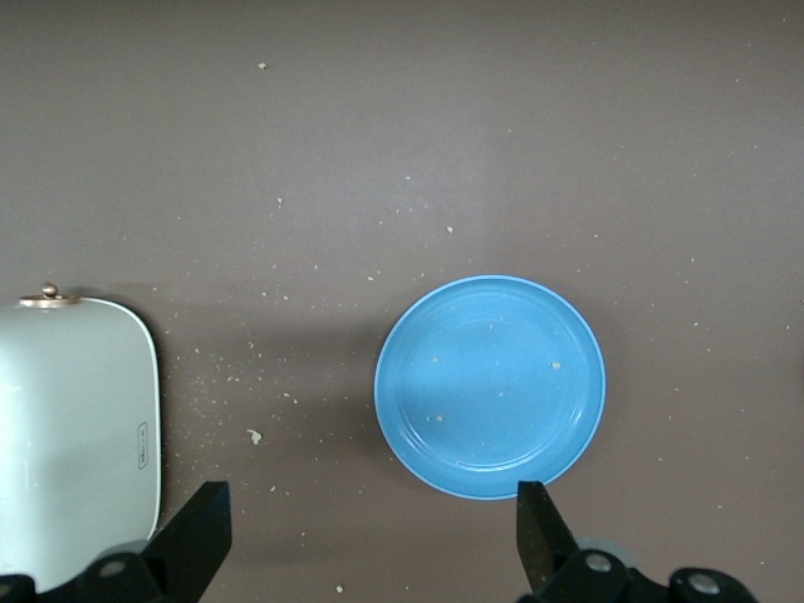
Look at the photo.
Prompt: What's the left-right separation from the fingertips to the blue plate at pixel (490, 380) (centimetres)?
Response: 8.5 centimetres right

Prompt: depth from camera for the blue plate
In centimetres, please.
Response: 43.5 centimetres

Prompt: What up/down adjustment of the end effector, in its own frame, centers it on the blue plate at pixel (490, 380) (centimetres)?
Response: 2.7 centimetres down

